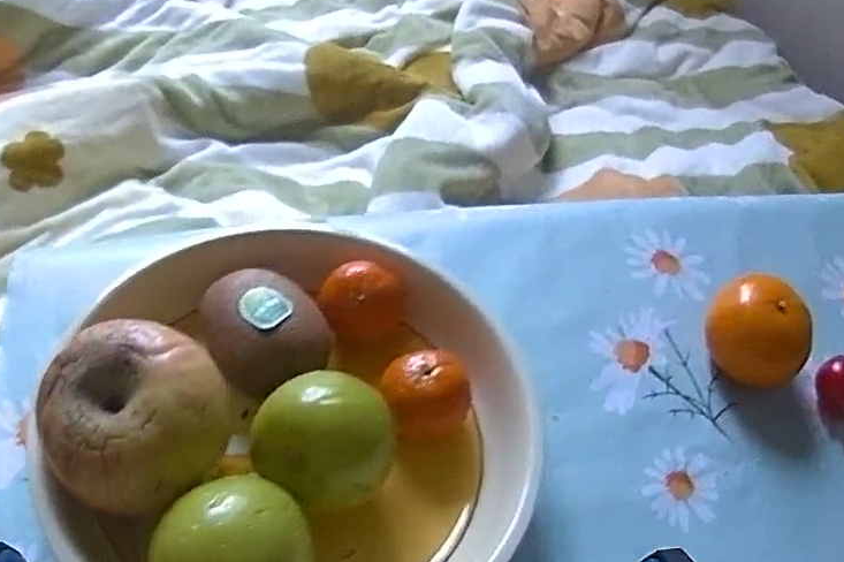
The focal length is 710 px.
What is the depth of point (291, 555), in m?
0.217
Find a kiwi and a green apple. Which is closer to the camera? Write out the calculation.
Kiwi: at (265, 331), depth ≈ 27.8 cm
Green apple: at (322, 434), depth ≈ 23.9 cm
Depths: 23.9 < 27.8
Closer to the camera: green apple
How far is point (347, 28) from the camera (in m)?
0.856
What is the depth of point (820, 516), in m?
0.273
